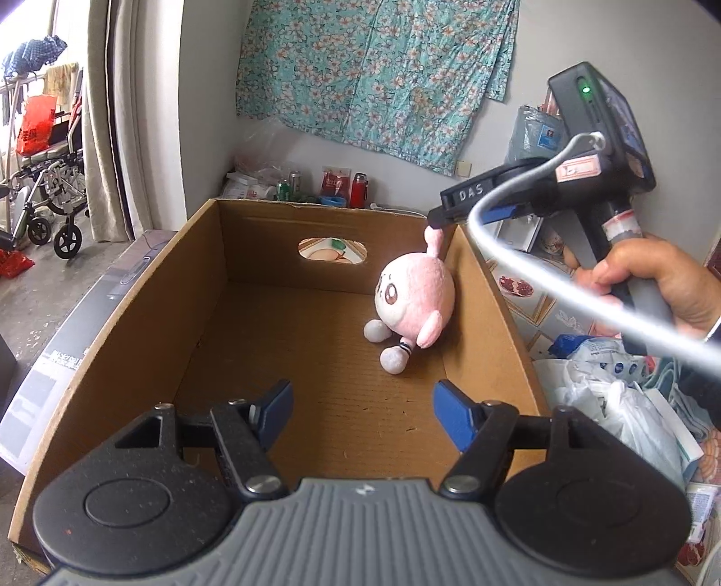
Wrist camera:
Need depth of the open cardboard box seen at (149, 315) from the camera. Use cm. 22.6 cm.
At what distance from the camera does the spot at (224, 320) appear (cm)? 35.8 cm.
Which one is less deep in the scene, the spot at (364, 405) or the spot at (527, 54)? The spot at (364, 405).
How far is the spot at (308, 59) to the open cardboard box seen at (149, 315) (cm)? 158.4 cm.
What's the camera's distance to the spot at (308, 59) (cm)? 126.6 cm.
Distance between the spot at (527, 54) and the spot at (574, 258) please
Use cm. 168.4 cm.
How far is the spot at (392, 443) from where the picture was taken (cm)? 26.9 cm.
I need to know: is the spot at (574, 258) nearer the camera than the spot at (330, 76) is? Yes.
